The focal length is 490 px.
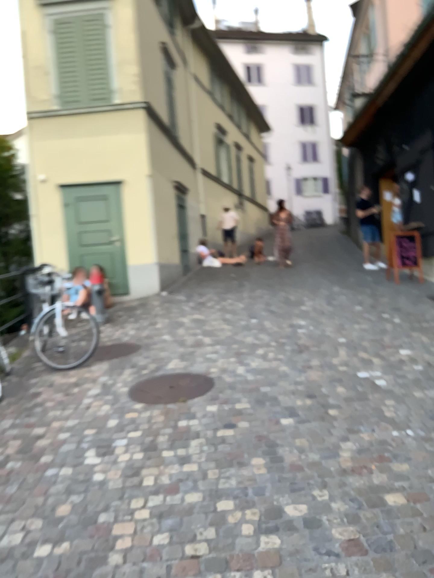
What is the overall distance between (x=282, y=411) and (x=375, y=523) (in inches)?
53.6

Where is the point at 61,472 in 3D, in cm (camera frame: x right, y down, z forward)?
(-92, 112, 289)

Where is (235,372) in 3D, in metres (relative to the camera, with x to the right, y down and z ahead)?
(0.17, 0.82, 4.44)

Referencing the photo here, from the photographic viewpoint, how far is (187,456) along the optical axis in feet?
9.73

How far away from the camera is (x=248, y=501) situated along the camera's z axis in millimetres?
2438

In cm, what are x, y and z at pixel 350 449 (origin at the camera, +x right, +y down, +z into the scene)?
(79, 98, 288)

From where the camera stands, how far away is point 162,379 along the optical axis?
439 centimetres

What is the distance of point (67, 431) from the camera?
3.47 m

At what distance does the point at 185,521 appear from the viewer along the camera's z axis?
7.62 ft

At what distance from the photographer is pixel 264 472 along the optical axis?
2701 millimetres

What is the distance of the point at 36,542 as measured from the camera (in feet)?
7.40

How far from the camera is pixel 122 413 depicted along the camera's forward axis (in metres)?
3.71

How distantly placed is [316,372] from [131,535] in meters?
2.41

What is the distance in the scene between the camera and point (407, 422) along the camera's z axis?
3.18 metres

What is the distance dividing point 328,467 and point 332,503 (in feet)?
1.12

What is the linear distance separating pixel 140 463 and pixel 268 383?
4.84ft
